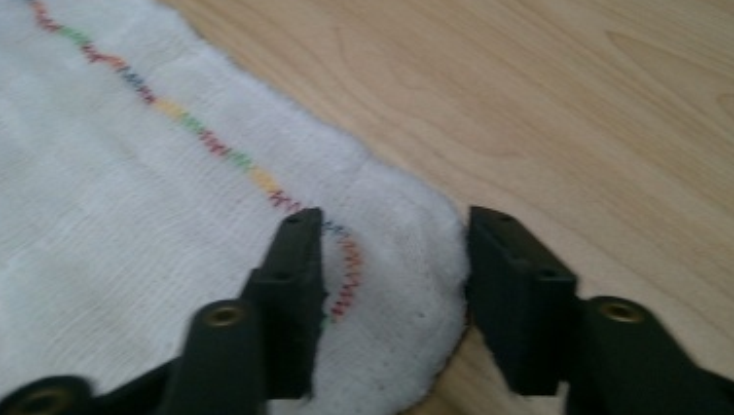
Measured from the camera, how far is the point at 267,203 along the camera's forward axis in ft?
0.338

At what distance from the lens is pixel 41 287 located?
0.095m

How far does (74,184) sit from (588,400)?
4.91 inches

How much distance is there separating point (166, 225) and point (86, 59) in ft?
0.293

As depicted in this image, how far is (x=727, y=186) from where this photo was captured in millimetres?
121

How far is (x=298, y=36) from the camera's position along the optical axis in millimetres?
150

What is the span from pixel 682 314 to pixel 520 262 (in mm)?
65

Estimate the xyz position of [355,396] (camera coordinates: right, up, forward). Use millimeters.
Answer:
(-2, -38, 83)

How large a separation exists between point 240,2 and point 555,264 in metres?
0.145

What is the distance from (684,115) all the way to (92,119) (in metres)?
0.188

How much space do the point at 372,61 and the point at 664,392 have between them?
0.123 meters

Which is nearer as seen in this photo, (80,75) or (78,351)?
(78,351)

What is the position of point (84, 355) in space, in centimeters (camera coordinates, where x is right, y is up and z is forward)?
(-6.1, -3.2, 8.9)

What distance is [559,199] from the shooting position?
0.121 meters

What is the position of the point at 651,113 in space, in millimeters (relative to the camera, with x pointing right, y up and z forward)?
(88, 29, 132)

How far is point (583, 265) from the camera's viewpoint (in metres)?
0.113

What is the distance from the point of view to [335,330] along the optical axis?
8.9 centimetres

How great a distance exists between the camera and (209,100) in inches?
5.39

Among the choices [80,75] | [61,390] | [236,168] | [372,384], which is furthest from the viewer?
[80,75]

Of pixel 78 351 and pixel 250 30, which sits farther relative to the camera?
pixel 250 30

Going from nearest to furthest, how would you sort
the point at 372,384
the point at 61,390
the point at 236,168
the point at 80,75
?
the point at 61,390, the point at 372,384, the point at 236,168, the point at 80,75

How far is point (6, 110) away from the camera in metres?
0.140

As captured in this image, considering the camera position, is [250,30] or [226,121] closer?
[226,121]
